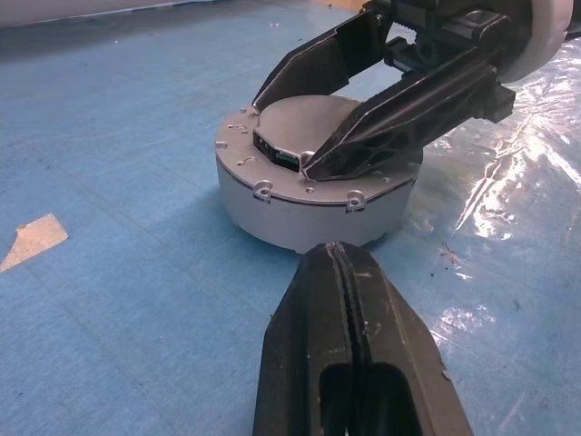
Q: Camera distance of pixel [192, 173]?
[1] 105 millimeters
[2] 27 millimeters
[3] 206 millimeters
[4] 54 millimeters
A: 3
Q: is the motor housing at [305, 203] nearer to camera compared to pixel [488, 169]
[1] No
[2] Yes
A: 2
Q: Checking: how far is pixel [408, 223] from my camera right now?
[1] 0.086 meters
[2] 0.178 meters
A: 2
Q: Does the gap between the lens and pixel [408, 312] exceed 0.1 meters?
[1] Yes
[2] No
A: 2
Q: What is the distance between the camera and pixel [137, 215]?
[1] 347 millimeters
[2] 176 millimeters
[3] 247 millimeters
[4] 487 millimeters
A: 2
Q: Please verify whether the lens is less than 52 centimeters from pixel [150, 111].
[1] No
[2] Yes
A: 2
